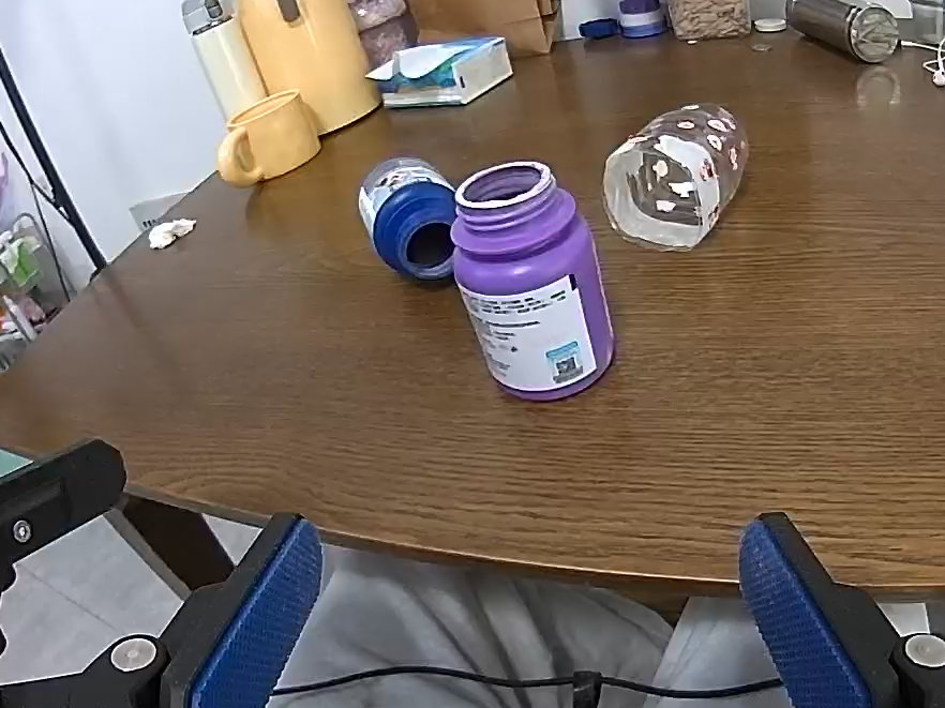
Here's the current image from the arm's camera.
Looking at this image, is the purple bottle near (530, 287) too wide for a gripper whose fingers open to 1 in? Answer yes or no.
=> Yes.
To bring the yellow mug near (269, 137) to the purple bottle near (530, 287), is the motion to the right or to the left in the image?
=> Right.
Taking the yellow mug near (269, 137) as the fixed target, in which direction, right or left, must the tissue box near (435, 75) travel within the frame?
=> Left.
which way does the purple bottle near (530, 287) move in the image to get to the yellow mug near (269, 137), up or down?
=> Up.
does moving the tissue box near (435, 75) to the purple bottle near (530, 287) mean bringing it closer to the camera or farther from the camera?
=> Closer.
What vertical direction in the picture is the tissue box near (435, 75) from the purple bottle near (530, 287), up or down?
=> Up.
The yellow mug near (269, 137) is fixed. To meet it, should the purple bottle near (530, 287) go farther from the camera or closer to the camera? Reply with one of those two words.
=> Farther.
